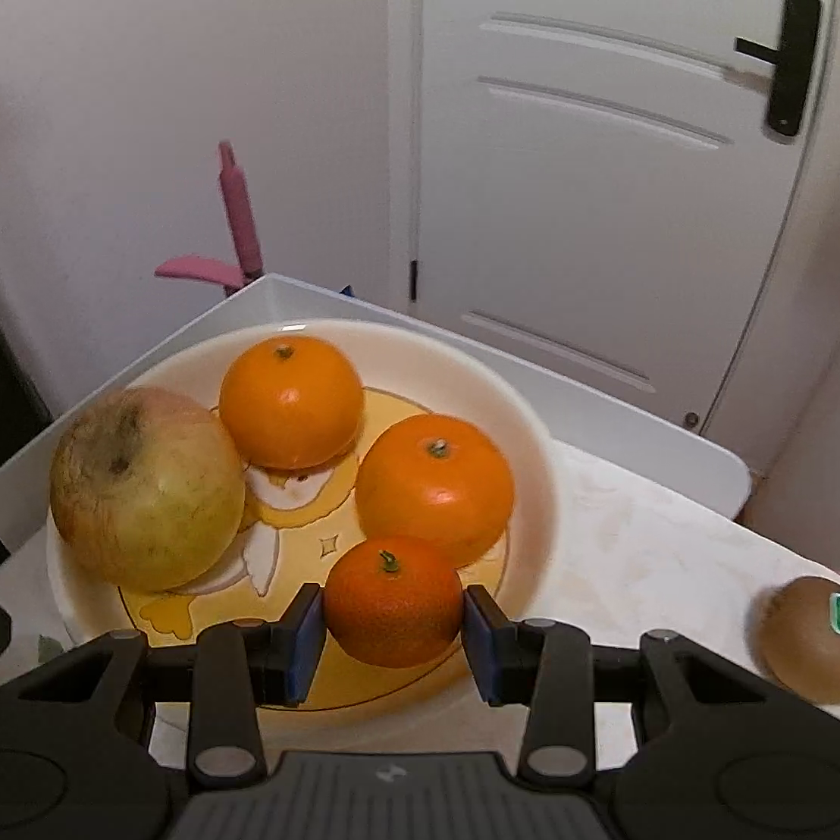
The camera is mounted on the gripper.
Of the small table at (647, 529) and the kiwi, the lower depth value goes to the kiwi.
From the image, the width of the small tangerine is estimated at 3 cm.
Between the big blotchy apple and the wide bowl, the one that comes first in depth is the big blotchy apple.
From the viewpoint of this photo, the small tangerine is 12 cm away.
